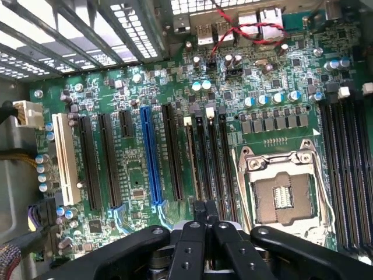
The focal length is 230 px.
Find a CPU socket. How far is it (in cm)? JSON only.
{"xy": [280, 195], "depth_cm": 21.0}
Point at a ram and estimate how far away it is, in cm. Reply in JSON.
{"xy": [192, 160], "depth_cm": 21.2}
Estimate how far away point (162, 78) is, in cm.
21.8
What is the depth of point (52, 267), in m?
0.22
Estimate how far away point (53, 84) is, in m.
0.22
